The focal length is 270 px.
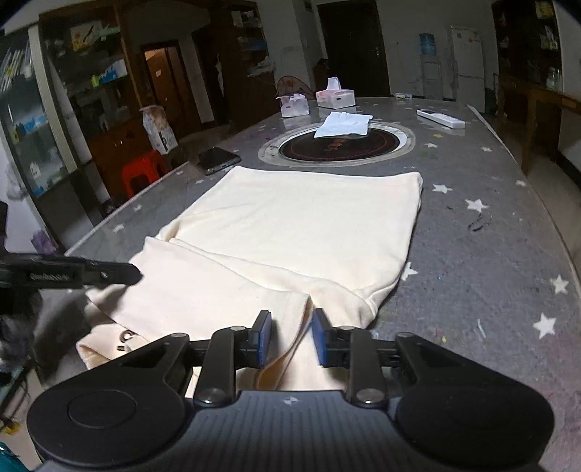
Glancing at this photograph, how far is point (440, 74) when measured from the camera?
10.463ft

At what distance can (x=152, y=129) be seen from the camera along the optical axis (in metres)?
1.88

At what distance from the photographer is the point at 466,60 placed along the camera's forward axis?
2.60 metres

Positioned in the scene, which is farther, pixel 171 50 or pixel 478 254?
pixel 171 50

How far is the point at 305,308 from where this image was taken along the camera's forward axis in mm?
153

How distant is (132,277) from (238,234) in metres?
0.12

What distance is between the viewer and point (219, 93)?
405.4 centimetres

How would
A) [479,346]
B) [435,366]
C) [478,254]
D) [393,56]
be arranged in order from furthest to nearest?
[393,56] → [478,254] → [479,346] → [435,366]

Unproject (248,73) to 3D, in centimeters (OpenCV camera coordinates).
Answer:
(-59.7, -256.8, 326.0)

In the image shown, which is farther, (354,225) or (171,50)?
(171,50)

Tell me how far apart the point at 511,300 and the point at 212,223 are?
0.31 metres

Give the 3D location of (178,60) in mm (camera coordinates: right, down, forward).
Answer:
(-2100, -3592, 3808)

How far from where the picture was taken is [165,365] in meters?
0.07

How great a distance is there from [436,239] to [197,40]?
5365mm

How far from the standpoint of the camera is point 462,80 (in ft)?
9.37

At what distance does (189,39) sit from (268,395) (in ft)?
18.28

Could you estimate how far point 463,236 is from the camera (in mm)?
217

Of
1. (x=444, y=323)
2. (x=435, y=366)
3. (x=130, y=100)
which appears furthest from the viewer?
(x=130, y=100)

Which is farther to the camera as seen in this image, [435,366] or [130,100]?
[130,100]

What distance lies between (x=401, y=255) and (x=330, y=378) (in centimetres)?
11.9

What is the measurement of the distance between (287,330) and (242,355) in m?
0.05

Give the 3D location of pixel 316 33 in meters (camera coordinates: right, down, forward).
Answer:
(0.442, -3.723, 3.492)

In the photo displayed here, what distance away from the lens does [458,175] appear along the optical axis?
0.31 meters
